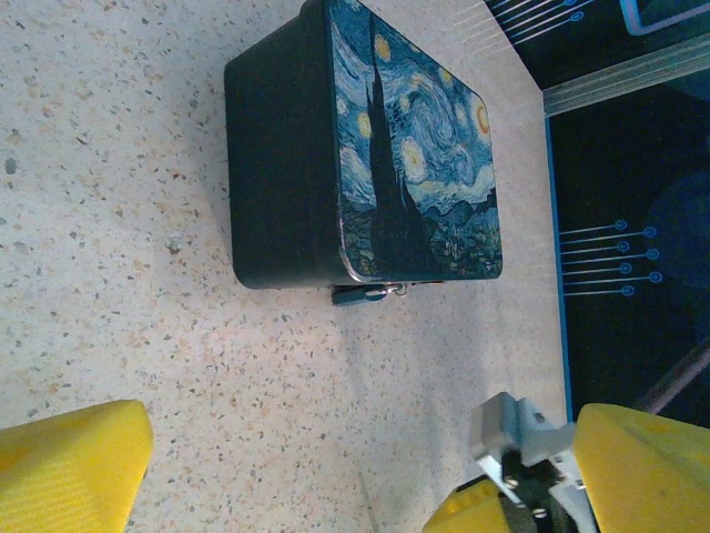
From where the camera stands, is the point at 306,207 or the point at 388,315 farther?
the point at 388,315

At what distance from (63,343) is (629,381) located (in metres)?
0.759

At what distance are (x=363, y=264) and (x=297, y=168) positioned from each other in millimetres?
51

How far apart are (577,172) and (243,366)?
75.6 cm

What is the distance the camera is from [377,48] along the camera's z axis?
0.202 m

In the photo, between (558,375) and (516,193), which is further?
(558,375)

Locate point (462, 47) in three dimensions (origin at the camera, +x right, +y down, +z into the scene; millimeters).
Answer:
(123, -250, 491)

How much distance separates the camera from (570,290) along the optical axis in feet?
2.449

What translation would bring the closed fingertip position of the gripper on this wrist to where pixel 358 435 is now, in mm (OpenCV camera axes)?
(1, 74, 183)

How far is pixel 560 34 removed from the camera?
0.666 metres

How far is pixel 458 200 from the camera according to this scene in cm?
25.6

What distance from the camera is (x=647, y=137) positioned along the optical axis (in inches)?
28.02

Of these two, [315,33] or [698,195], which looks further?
[698,195]

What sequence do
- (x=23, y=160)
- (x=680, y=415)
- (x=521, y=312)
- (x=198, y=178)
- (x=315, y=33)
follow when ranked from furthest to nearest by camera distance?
(x=680, y=415) > (x=521, y=312) > (x=198, y=178) > (x=315, y=33) > (x=23, y=160)

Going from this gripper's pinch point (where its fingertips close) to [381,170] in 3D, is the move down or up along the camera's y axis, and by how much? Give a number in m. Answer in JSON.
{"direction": "up", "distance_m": 0.077}

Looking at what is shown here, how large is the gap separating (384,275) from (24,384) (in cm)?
13.6

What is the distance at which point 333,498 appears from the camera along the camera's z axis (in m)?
0.252

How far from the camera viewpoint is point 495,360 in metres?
0.461

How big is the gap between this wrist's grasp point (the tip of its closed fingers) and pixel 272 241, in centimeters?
11.9

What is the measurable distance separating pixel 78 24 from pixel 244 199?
0.094 metres

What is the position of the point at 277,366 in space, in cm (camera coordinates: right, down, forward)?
(-4.1, 5.4, 23.1)

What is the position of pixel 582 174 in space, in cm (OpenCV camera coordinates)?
(40.8, -16.3, 76.7)

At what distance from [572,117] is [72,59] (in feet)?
2.745

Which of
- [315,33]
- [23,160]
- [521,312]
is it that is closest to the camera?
[23,160]

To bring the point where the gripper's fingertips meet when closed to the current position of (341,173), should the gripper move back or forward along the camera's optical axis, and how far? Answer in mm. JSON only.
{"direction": "forward", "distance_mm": 79}

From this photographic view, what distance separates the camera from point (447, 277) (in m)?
0.234

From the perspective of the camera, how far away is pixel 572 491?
0.195 m
